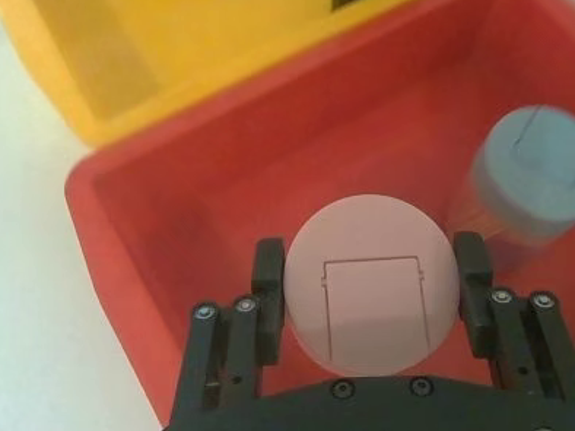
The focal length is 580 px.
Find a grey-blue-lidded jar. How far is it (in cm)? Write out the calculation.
Location: (540, 168)
Edge pixels: (510, 244), (568, 113)
Span in pixels = √((568 - 510)² + (244 - 113)²) = 143 px
Actual span ≈ 5.7 cm
Depth = focal length × actual span / span in pixels = 580 × 5.7 / 143 = 23.1 cm
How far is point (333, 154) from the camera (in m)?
0.30
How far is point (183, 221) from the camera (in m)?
0.28
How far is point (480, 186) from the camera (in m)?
0.23
